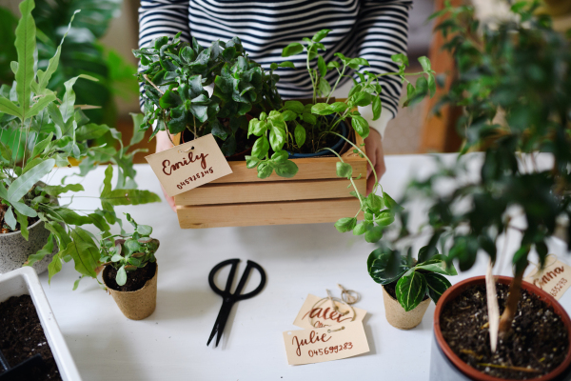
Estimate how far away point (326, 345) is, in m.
0.809
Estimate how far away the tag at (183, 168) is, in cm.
82.0
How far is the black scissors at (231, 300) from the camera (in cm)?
91.4
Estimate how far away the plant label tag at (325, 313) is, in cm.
86.7
